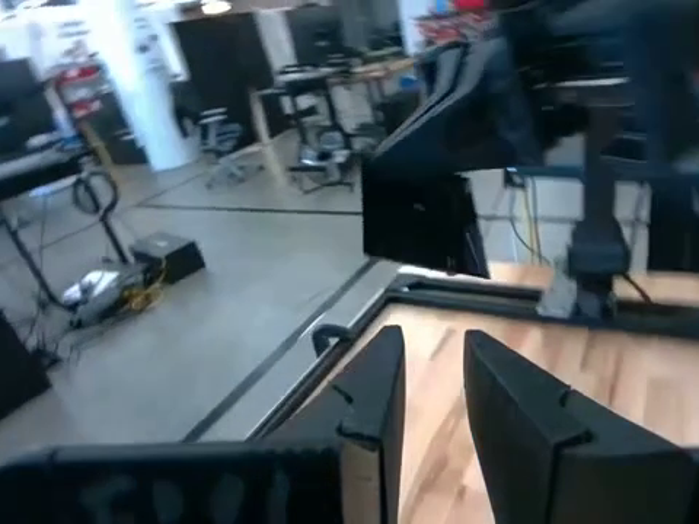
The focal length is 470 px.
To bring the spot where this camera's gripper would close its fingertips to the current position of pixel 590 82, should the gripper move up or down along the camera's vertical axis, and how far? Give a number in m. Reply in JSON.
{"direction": "up", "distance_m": 0.093}

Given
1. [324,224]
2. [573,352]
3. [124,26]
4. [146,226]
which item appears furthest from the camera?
[124,26]

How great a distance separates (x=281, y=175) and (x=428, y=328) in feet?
15.06

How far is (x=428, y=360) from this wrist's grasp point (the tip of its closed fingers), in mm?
648

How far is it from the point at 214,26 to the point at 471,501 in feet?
16.69

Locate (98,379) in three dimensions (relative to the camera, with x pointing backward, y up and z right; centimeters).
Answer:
(-258.6, -61.6, -130.8)

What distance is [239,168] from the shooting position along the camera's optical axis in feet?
18.50

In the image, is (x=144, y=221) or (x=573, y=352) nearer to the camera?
(x=573, y=352)

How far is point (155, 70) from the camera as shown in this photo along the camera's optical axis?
5.07 meters

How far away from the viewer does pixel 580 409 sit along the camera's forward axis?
6.5cm

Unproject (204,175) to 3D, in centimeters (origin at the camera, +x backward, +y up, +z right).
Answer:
(-565.8, 100.5, -166.2)

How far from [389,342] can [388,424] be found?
0.03 meters

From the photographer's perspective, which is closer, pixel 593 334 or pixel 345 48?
pixel 593 334

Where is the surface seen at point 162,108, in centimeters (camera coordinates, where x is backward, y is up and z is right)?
(-527.4, 165.2, -199.4)

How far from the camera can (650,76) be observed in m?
0.16

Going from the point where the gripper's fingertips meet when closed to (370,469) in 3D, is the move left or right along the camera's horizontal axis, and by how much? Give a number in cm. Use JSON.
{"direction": "left", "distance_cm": 1.8}

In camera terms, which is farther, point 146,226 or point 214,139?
point 214,139

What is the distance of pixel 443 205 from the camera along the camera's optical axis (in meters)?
0.23

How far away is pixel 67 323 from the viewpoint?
3121 mm

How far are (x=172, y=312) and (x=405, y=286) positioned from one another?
247.9cm

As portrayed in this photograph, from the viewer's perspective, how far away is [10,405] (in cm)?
245.6

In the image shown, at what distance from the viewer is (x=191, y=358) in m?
2.56

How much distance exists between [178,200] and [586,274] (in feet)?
16.30

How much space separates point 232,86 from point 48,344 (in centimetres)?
310.9

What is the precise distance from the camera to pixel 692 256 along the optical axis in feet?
2.91

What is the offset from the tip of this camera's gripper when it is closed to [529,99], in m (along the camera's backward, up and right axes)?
(-0.094, 0.092, 0.059)

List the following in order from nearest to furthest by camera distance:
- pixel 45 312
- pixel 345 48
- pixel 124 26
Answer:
pixel 45 312
pixel 345 48
pixel 124 26
